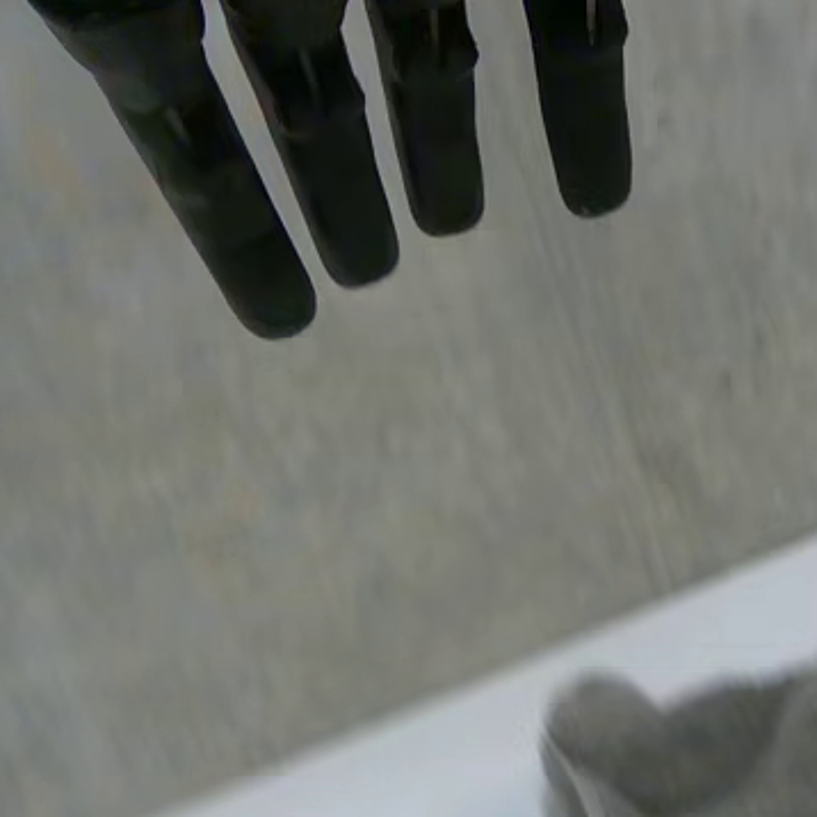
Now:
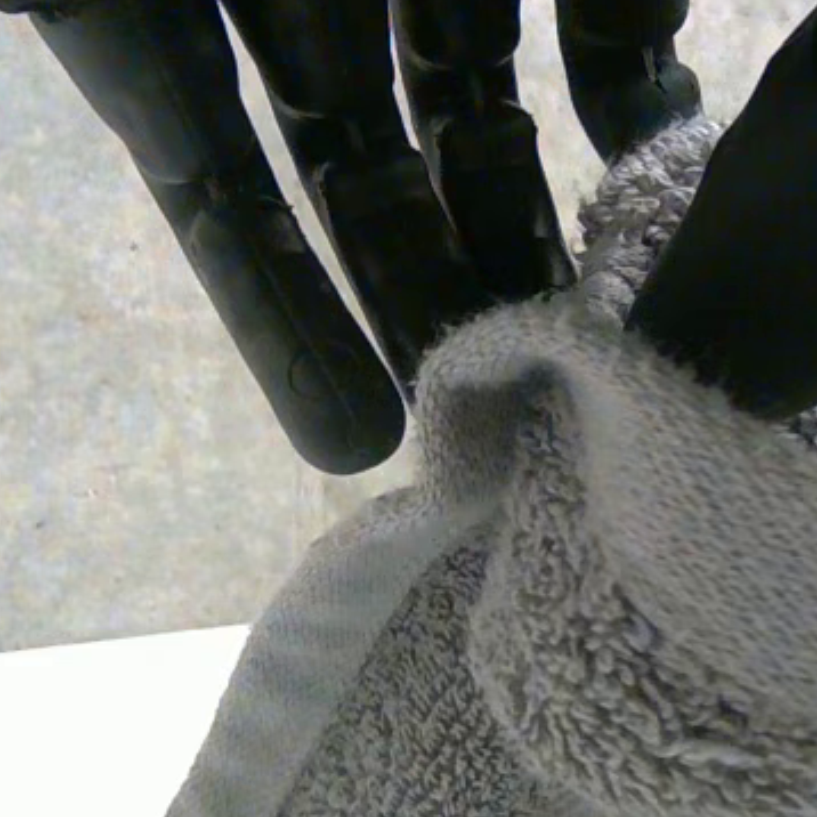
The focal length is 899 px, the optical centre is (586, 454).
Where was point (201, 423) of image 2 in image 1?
[494, 430]
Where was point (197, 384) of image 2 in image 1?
[475, 391]
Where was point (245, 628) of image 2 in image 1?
[608, 632]
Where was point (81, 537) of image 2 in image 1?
[418, 586]
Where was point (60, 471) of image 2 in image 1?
[377, 525]
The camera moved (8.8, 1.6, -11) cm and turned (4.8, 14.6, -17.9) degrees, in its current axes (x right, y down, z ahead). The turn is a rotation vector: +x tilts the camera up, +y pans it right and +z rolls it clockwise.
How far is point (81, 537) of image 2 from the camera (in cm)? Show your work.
In image 1: (418, 586)
Lens distortion: small
Without the rotation = (418, 586) rotated by (-4.8, -14.6, 17.9) degrees = (113, 576)
Parallax in y = 576 − 537 = 39 px
Pixels from centre = 576 − 454 = 122 px
Depth = (focal length × move down − pixels from centre × move ahead) / parallax = (899 × 1.6 − 122 × (-11)) / 39 = (1438.4 − (-1342)) / 39 = 2780.4 / 39 = 71.3 cm
